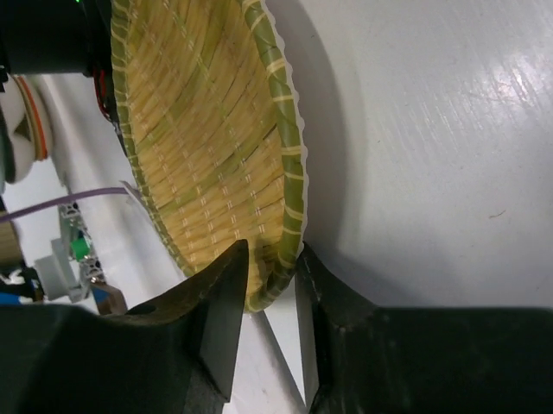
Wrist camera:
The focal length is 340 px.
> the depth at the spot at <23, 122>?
57.3 cm
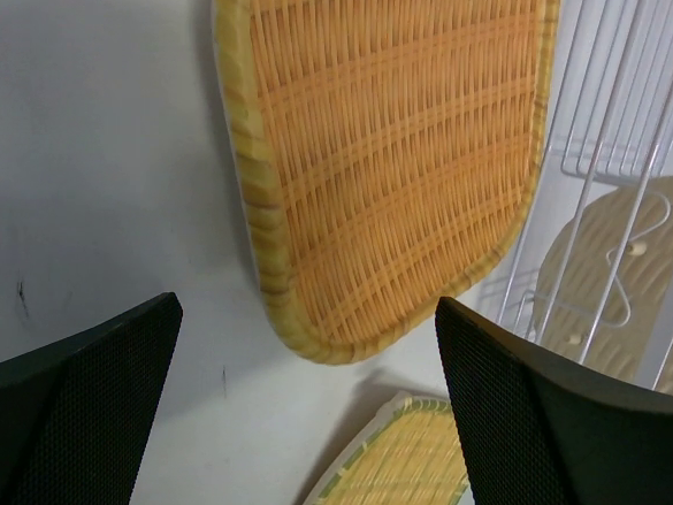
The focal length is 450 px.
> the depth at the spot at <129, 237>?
13.8 cm
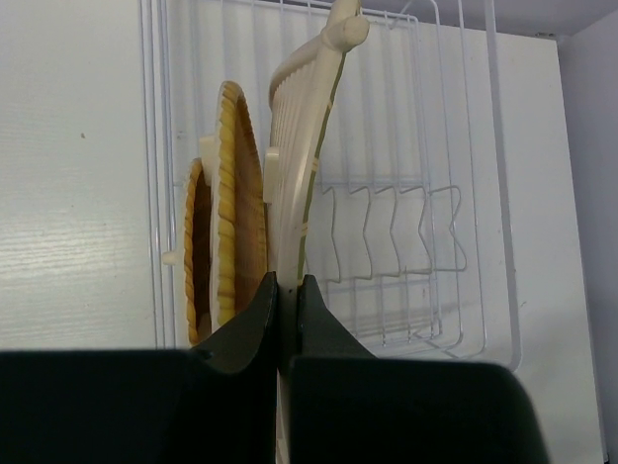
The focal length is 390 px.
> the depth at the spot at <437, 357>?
44.1 cm
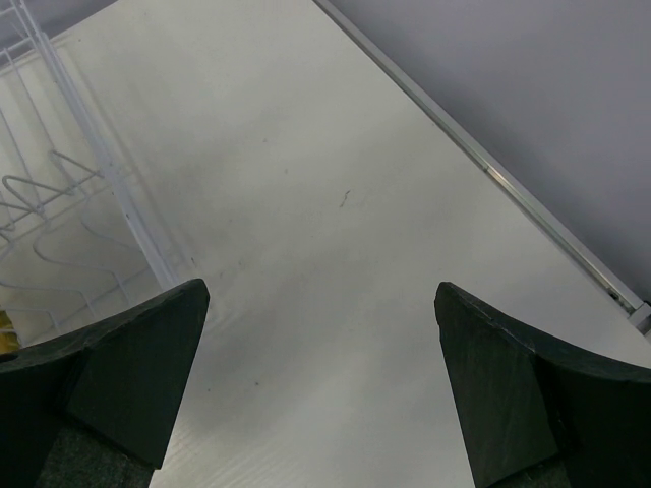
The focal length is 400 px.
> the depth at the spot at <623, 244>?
35.4 cm
